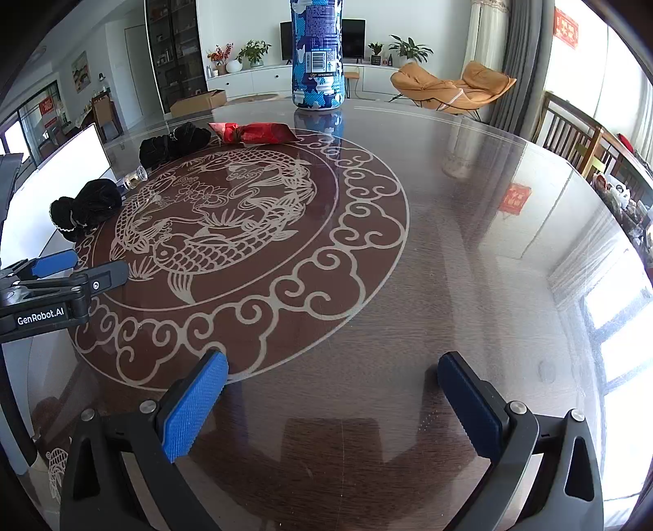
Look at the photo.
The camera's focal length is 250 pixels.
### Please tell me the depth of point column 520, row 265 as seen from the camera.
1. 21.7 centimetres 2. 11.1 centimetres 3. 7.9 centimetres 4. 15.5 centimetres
4

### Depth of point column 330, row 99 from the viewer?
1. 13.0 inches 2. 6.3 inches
1

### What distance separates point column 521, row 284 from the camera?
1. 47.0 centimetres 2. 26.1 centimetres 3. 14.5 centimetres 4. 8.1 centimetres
3

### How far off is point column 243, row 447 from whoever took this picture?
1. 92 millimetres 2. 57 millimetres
1

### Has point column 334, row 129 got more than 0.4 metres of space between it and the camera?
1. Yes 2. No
2

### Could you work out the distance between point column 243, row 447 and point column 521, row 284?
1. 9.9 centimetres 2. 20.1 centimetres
2

